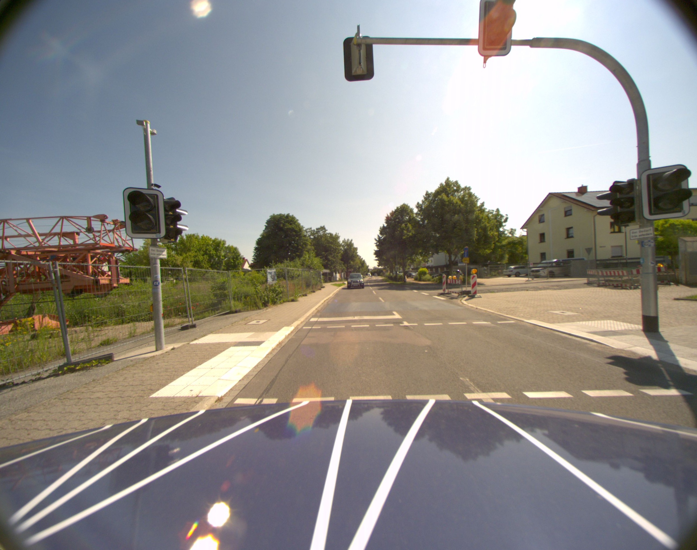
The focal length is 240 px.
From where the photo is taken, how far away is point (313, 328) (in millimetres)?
7688

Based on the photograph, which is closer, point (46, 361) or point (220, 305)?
point (46, 361)

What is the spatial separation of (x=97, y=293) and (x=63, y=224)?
7.61ft

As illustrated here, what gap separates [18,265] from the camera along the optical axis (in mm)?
7177

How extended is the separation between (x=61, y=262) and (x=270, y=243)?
132 feet

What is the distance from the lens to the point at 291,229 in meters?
47.8

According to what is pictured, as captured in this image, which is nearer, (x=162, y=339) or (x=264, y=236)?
(x=162, y=339)

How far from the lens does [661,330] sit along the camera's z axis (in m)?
5.76

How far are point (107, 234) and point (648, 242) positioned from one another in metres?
30.9

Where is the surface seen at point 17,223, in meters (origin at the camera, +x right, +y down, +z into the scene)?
(-10.41, -1.70, 7.65)

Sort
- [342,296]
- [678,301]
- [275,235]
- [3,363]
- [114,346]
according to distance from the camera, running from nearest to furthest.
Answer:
[3,363] < [114,346] < [678,301] < [342,296] < [275,235]

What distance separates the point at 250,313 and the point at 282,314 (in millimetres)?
2075

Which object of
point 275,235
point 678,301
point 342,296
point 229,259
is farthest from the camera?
point 229,259

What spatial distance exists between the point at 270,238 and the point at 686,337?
162 ft

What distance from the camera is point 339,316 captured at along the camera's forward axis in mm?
9639

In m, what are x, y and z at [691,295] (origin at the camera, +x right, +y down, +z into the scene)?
(13.95, 0.74, 10.01)

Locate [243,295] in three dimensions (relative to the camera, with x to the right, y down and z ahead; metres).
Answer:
(-5.81, 0.98, 13.39)

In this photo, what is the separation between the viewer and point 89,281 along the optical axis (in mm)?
7433

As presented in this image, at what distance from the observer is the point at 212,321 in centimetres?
1048

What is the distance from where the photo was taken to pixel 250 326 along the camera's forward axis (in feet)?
26.2

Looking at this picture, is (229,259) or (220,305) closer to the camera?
(220,305)

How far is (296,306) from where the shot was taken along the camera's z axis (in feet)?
42.0

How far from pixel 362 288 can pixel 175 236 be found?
72.7 feet
